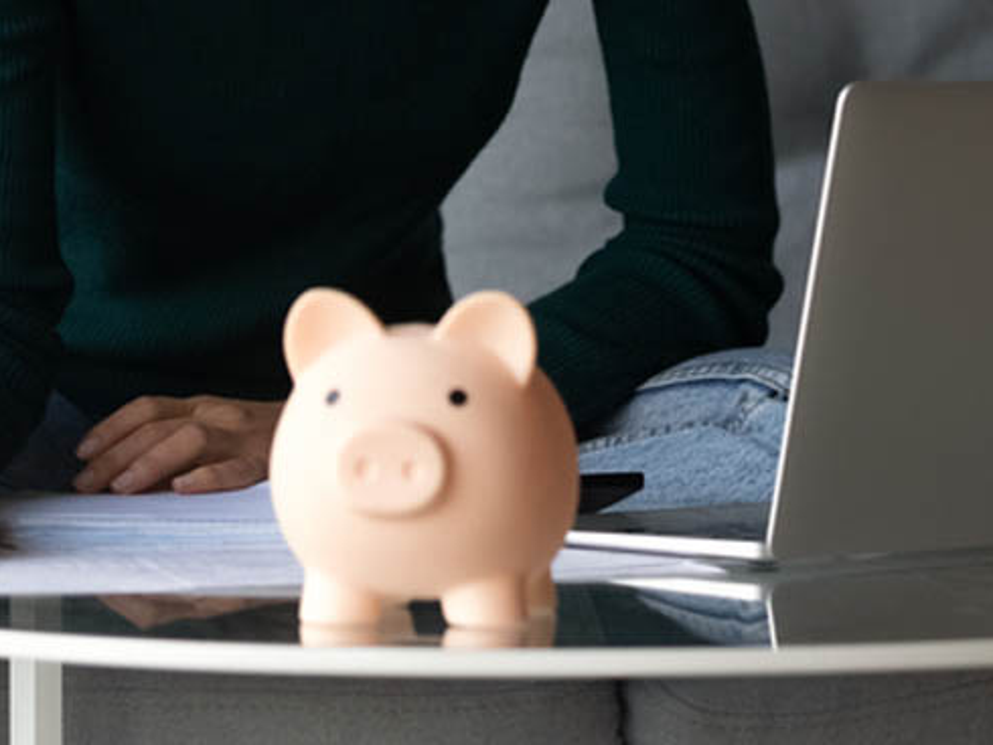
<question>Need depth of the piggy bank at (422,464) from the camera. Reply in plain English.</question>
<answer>Roughly 142 cm from the viewpoint.</answer>
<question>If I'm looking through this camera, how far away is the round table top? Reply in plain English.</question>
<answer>I'd say 152 cm.</answer>
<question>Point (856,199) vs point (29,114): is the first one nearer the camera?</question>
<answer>yes</answer>
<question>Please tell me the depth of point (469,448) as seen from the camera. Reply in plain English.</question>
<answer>Roughly 142 cm.</answer>
